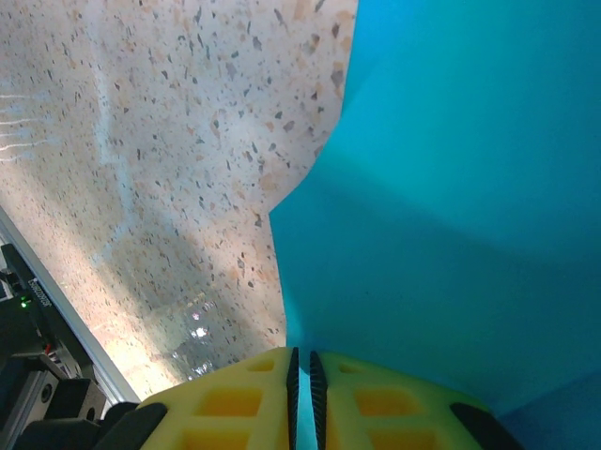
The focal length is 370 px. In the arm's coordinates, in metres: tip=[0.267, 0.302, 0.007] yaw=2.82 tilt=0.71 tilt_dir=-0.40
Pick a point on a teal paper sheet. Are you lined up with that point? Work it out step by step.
Teal paper sheet: pixel (437, 236)
Spot straight below the gripper: (311, 361)
Gap right in the picture ≈ 0.028 m
Gap up in the picture ≈ 0.044 m
Picture right, in the arm's axes = (cos(yaw), sin(yaw)) = (cos(2.82), sin(2.82)) = (-0.949, 0.316)
Picture up, in the arm's axes = (-sin(yaw), cos(yaw)) = (-0.316, -0.949)
Move = gap right × picture right + gap up × picture up = 0.028 × (-0.949, 0.316) + 0.044 × (-0.316, -0.949) = (-0.040, -0.033) m
New position = tip + move = (0.267, 0.302) + (-0.040, -0.033) = (0.227, 0.269) m
Length of the move = √((-0.040)² + (-0.033)²) = 0.052 m
Lined up (within 0.02 m)? 0.052 ≥ 0.02, so no
